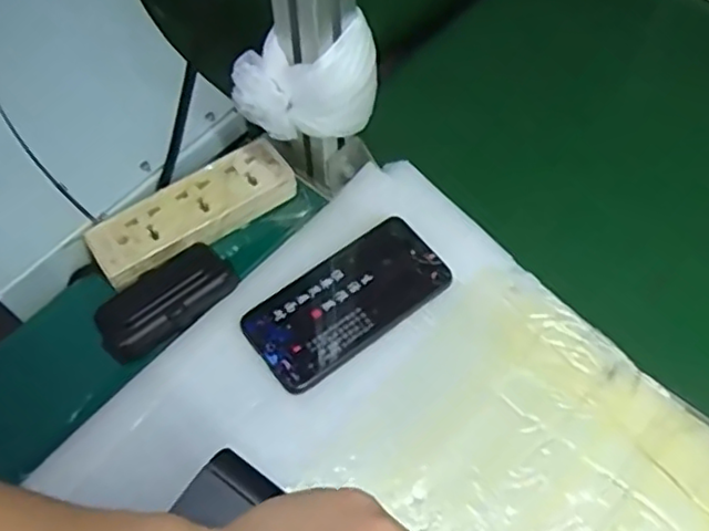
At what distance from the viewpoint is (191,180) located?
1.909 feet

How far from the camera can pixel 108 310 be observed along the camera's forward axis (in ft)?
1.800

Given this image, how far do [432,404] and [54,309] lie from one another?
0.302 metres

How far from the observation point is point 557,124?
0.738 m

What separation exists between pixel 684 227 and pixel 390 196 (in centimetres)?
34.7

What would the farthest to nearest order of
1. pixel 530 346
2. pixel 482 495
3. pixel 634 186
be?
pixel 634 186, pixel 530 346, pixel 482 495

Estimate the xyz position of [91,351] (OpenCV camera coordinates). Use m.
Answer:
(-0.204, 0.067, 0.551)

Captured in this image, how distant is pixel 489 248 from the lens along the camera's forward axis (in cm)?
57.3

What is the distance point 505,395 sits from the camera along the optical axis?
20.03 inches

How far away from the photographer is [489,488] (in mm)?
480

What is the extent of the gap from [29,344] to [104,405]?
0.087m

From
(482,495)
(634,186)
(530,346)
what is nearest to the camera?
(482,495)

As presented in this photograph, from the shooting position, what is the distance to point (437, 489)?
0.483 meters

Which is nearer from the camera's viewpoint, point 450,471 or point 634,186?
point 450,471

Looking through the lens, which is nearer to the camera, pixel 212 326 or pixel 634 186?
pixel 212 326

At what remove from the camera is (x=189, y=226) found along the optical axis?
564 mm

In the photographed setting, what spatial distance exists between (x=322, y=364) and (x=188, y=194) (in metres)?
0.182

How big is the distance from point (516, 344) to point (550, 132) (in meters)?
0.299

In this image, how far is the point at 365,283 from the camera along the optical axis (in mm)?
547

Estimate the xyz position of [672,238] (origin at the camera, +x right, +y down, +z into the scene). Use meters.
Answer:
(0.332, -0.028, 0.735)

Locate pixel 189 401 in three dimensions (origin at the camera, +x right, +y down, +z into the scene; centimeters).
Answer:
(-11.8, 9.8, 51.0)

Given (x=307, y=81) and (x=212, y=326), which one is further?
(x=212, y=326)

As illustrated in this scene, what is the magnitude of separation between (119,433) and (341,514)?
29.4 cm
